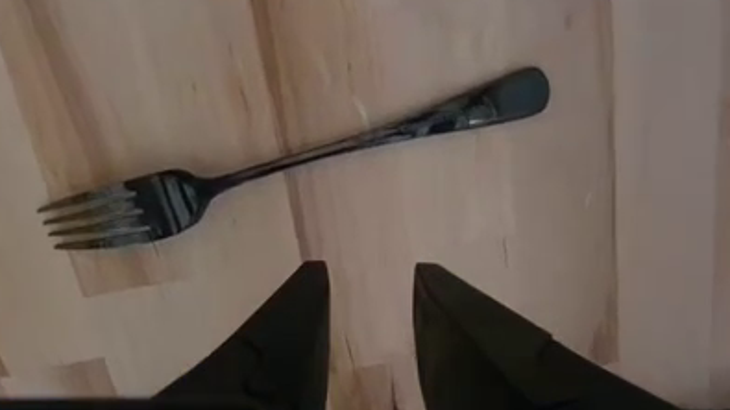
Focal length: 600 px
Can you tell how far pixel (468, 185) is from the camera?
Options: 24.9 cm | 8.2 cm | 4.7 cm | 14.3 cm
24.9 cm
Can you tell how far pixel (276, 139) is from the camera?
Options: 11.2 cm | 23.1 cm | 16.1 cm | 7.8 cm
23.1 cm
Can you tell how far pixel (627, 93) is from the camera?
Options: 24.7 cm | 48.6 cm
24.7 cm
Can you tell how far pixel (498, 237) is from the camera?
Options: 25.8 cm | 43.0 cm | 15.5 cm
25.8 cm
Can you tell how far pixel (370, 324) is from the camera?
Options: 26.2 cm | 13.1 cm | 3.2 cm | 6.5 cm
26.2 cm
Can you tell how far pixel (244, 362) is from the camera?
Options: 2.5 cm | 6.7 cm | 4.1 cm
6.7 cm
